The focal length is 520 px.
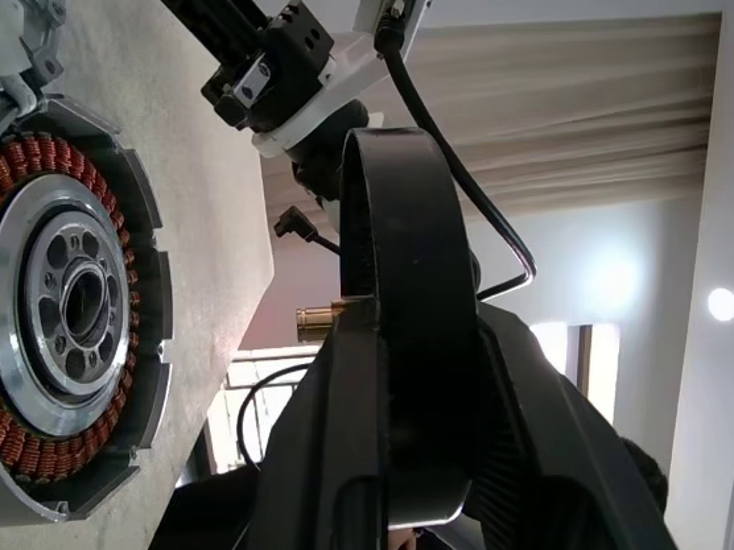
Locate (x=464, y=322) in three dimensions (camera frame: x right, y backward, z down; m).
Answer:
(0.015, -0.080, 0.007)

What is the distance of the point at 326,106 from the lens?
23.6 centimetres

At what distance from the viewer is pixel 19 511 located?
0.143 m

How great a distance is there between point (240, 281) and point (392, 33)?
1.493 feet

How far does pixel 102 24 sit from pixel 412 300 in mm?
309

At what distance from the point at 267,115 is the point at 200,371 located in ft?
0.897

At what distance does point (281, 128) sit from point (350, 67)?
45 millimetres

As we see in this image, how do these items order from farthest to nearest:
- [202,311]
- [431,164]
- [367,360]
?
[202,311] → [431,164] → [367,360]

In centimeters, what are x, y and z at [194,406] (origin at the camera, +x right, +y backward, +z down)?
(-14.1, -43.0, 10.8)

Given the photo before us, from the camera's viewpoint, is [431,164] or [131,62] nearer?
[431,164]

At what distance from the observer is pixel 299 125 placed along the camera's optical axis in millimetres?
245

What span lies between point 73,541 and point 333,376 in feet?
0.696

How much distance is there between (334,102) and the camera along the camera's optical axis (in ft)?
0.771

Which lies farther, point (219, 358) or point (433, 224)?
point (219, 358)

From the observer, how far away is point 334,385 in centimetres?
6.6

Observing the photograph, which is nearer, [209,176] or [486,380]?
[486,380]

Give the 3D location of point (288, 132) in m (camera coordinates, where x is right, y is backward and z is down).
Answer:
(-0.037, -0.248, -0.068)

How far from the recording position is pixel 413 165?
0.312 feet

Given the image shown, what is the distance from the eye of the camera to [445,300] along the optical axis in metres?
0.081

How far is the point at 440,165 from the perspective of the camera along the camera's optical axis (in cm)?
9.7

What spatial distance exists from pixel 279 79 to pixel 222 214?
13.38 inches

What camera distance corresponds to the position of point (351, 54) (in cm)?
22.4

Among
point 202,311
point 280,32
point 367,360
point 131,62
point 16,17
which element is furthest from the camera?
point 202,311
